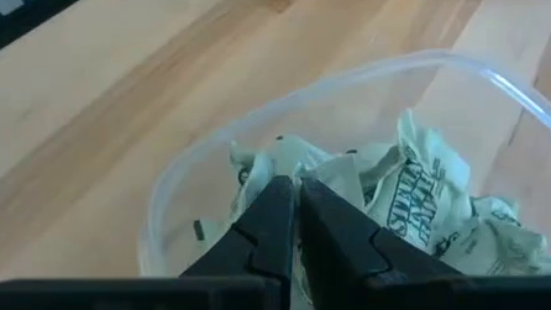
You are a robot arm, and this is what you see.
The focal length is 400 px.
Operator: Which of the spot at pixel (x=486, y=22) and the spot at pixel (x=428, y=125) is at the greater distance from the camera?
(a) the spot at pixel (x=486, y=22)
(b) the spot at pixel (x=428, y=125)
Robot: a
Operator: For this image, determine the depth of the spot at pixel (x=33, y=180).
(a) 41.2 cm
(b) 16.5 cm
(c) 26.1 cm
Robot: b
Operator: Which is at a greater distance from the camera, the spot at pixel (x=209, y=256) or the spot at pixel (x=492, y=42)?
(a) the spot at pixel (x=492, y=42)
(b) the spot at pixel (x=209, y=256)
Robot: a
Operator: If you measured straight from the spot at pixel (x=209, y=256) to the spot at pixel (x=525, y=164) with a ruler, what would you get?
(a) 30.3 cm
(b) 17.4 cm
(c) 52.6 cm
Robot: b
Operator: Tell me how far into the scene the spot at pixel (x=111, y=43) sits, measured from the camera.
(a) 20.7 cm
(b) 64.1 cm
(c) 36.5 cm
(d) 112.7 cm
Robot: a
Operator: Could you estimate how far the spot at pixel (x=525, y=164) is from the camera?
(a) 18.7 cm
(b) 7.1 cm
(c) 30.2 cm
(d) 11.5 cm
Robot: a
